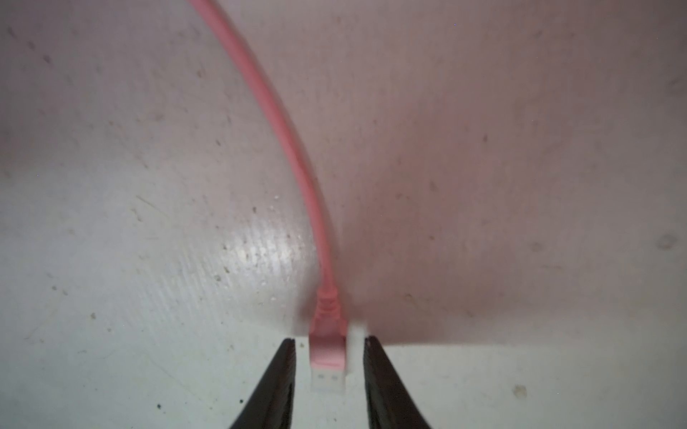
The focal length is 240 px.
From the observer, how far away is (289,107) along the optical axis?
0.070 metres

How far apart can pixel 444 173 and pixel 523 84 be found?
0.027m

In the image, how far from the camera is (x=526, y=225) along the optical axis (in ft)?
0.243

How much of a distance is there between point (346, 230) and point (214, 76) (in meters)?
0.059

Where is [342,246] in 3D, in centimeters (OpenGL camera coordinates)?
(0.4, -1.1, -8.6)

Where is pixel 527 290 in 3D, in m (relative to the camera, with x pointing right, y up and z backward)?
(0.068, -0.025, -0.082)

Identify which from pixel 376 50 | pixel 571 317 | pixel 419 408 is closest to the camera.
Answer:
pixel 376 50

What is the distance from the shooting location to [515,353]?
9.2 centimetres

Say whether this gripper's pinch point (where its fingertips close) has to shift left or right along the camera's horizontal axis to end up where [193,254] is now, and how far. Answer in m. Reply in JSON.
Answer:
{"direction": "left", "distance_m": 0.053}

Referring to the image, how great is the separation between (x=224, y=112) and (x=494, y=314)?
11.3 centimetres

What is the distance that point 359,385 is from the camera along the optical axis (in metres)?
0.111

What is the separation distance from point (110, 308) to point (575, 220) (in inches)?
7.29

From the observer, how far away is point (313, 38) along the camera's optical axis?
0.063 metres

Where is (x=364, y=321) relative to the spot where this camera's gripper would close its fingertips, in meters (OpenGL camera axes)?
(0.015, 0.010, -0.002)

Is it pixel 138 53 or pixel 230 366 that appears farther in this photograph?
pixel 230 366

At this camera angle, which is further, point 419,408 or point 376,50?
point 419,408

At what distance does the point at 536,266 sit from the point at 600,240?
1.8 centimetres

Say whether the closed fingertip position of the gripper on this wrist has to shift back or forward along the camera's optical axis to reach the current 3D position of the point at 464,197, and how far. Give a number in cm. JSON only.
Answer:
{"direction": "back", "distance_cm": 2.1}

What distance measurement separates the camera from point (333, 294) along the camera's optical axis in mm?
92

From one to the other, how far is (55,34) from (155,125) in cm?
3.5

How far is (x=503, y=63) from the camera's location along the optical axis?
0.060m

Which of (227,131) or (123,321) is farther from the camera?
(123,321)

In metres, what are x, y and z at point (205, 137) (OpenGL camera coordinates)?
(-0.040, 0.023, -0.077)

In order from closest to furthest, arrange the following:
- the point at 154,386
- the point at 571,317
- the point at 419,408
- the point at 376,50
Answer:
the point at 376,50
the point at 571,317
the point at 419,408
the point at 154,386

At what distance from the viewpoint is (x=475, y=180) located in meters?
0.071

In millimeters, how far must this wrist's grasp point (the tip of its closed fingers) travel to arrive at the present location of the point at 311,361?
9

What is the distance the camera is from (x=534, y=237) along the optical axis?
0.075 meters
